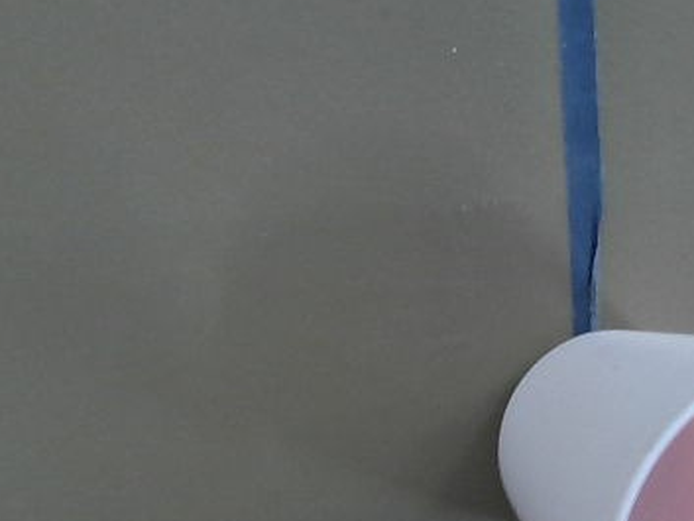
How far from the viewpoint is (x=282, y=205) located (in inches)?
8.67

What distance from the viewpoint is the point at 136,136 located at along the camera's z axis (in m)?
0.214

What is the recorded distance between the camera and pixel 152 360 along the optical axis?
0.218 meters

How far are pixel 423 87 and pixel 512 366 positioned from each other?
74mm

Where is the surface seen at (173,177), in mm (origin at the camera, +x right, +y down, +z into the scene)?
(-39, -19, 216)

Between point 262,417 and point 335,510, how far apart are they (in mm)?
30

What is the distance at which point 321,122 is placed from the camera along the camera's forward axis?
0.723 feet

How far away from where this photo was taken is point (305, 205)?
0.221 metres

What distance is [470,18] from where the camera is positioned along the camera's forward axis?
0.737 ft

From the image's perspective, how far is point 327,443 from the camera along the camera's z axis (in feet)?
0.743

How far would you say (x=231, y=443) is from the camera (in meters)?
0.222

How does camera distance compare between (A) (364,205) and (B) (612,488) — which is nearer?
(B) (612,488)

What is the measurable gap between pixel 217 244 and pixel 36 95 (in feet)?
0.165

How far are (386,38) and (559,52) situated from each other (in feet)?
0.147

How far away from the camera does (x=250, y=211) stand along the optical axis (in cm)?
21.9

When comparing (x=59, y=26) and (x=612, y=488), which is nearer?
(x=612, y=488)

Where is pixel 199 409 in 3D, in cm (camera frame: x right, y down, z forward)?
(-3.5, 3.6, 22.1)

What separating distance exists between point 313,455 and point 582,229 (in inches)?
3.53

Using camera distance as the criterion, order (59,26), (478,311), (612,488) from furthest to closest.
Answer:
(478,311), (59,26), (612,488)

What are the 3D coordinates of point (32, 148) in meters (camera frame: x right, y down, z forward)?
(-0.069, -0.025, 0.210)

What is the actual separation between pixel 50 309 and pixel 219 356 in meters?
0.039

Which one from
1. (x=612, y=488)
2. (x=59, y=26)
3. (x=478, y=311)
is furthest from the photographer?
(x=478, y=311)
